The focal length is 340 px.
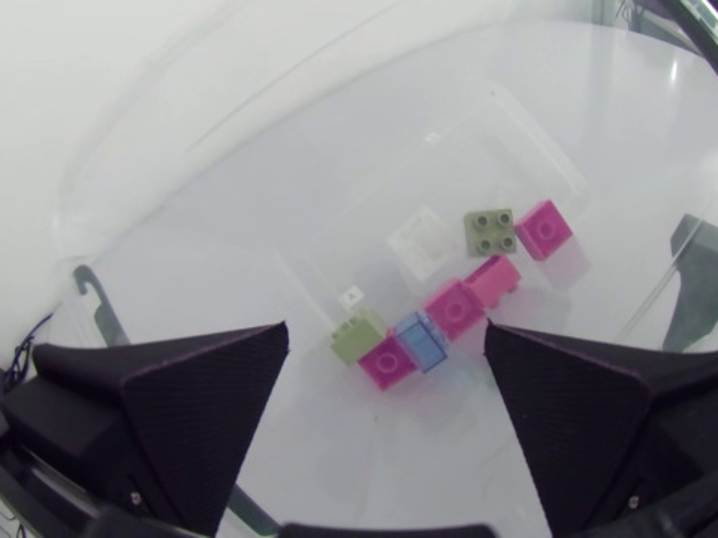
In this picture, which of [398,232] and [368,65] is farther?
[368,65]

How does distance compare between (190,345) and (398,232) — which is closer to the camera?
(190,345)

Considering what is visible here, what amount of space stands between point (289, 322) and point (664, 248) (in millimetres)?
357

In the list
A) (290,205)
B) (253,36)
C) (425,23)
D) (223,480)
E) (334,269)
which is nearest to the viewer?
(223,480)

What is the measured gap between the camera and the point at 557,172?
0.31 m

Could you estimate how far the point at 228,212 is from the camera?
419mm

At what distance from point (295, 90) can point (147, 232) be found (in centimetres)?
34.5

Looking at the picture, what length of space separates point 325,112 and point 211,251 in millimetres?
292

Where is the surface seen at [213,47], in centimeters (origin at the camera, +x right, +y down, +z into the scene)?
(-22.9, -32.6, 39.6)

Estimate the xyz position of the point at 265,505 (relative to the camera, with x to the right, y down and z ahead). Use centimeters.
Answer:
(-7.3, 17.9, 20.3)

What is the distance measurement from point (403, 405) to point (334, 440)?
0.185 feet

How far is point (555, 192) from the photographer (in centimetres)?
29.4

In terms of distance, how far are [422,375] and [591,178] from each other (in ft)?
0.89

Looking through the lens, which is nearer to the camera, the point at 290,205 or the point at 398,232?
the point at 398,232

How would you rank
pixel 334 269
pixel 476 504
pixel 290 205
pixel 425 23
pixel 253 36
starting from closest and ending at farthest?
pixel 476 504 → pixel 334 269 → pixel 290 205 → pixel 253 36 → pixel 425 23

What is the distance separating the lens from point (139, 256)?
1.411 feet

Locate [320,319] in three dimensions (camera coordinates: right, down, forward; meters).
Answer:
(-0.033, 0.043, 0.288)

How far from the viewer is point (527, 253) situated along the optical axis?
265mm

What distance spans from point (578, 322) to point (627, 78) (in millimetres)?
508

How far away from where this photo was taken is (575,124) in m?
0.34

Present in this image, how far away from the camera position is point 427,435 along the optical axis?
20.9cm

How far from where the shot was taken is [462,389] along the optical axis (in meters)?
0.22

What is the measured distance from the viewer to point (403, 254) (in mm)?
302
